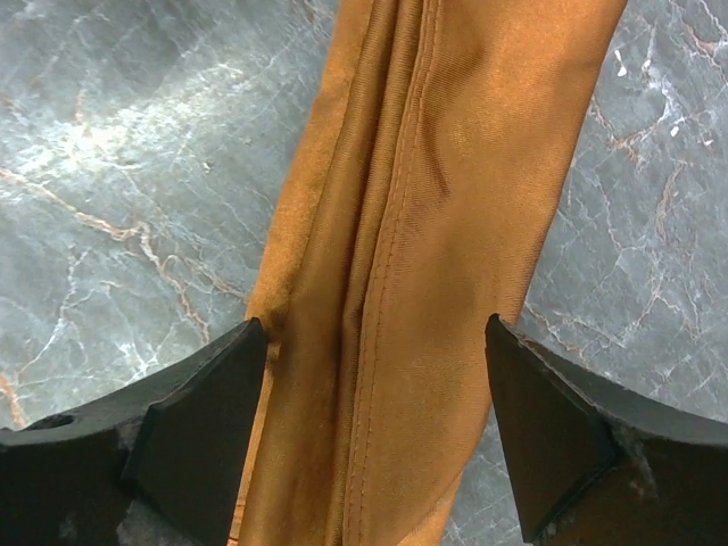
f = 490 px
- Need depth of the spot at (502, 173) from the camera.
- Looks like 0.162 metres.
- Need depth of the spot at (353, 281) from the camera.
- Looks like 0.159 metres.
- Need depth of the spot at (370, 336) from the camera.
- Looks like 0.158 metres.
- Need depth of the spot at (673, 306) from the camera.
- Looks like 0.193 metres.
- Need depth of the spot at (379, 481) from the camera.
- Looks like 0.162 metres.
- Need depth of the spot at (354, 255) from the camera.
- Looks like 0.158 metres.
